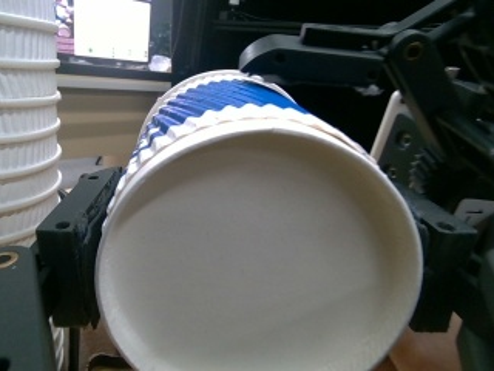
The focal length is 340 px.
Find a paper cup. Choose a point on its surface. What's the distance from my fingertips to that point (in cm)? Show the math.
Where the fingertips would meet: at (229, 208), depth: about 11.4 cm
Paper cup: at (258, 262), depth: about 7.4 cm
Forward = object depth - fingertip depth = 7.4 - 11.4 = -4.0 cm
Right of the fingertips: about 0.3 cm
Down from the fingertips: about 0.9 cm
Straight-line distance = sqrt(forward^2 + right^2 + down^2) = sqrt((-4.0)^2 + 0.3^2 + 0.9^2) = 4.1 cm
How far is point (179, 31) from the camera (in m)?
1.492
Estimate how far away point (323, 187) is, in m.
0.071
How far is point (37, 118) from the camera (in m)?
0.153
